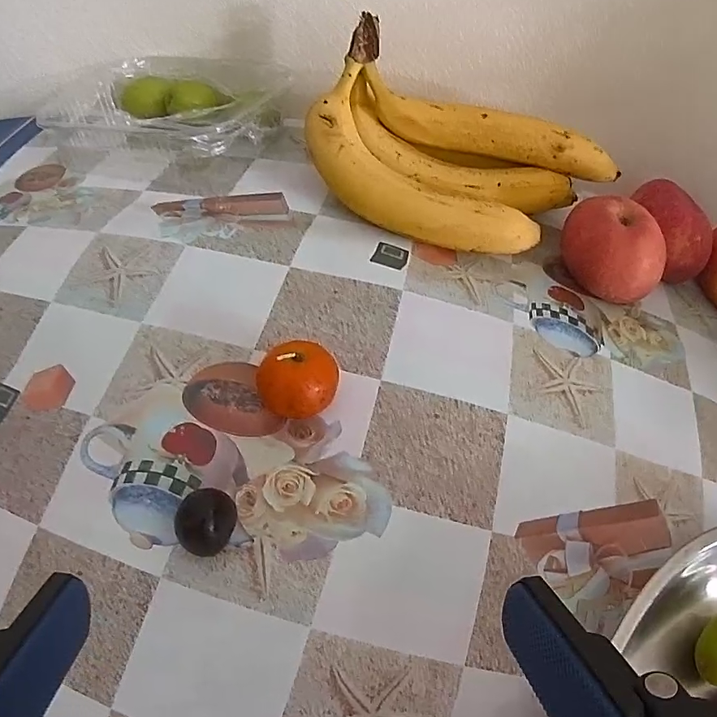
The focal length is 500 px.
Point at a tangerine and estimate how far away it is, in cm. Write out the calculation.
Position in the image: (297, 378)
Edges: (255, 380), (339, 380)
Size in the image = 339 - 255 = 84 px
Real size ~ 3.7 cm
Depth = focal length * real size / size in the image = 500 * 3.7 / 84 = 22.0 cm
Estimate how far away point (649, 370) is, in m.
0.243
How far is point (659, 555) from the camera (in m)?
0.193
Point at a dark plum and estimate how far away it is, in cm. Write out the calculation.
Position in the image: (205, 520)
Edges: (192, 554), (217, 489)
Size in the image = sqrt((217 - 192)**2 + (554 - 489)**2) = 70 px
Real size ~ 2.8 cm
Depth = focal length * real size / size in the image = 500 * 2.8 / 70 = 20.0 cm
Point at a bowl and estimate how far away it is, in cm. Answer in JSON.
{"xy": [681, 589], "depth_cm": 17.0}
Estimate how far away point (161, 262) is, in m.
0.279
